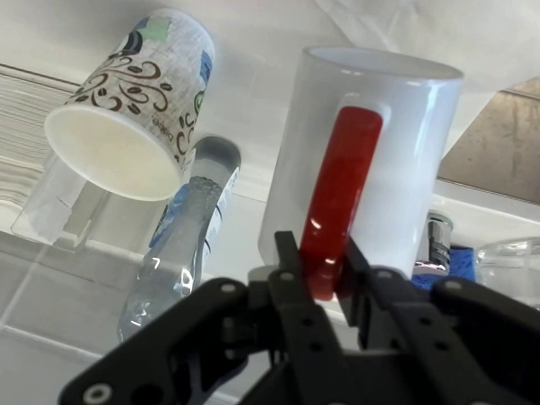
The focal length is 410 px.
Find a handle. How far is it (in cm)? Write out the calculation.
Location: (359, 121)
Edges: (312, 195), (356, 208)
Apparent size = √((356 - 312)² + (208 - 195)²) = 46 px
True size ≈ 1.6 cm
Distance from the camera = focal length × true size / apparent size = 410 × 1.6 / 46 = 14.3 cm
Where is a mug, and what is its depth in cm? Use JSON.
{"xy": [118, 131], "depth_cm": 23.1}
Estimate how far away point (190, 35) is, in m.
0.28
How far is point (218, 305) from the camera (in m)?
0.11
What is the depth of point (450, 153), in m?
0.41
